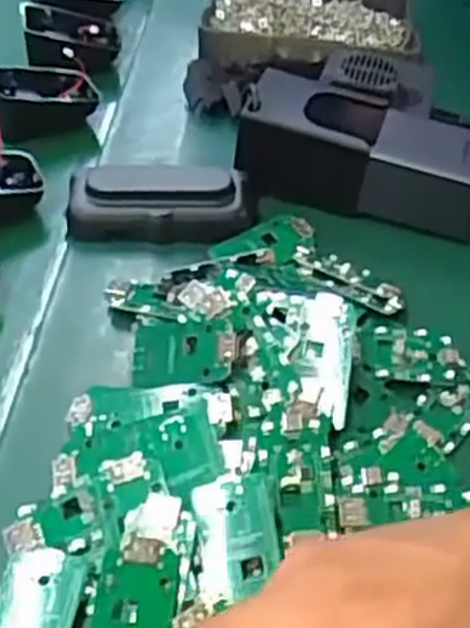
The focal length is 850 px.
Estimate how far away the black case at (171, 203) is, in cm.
50.2
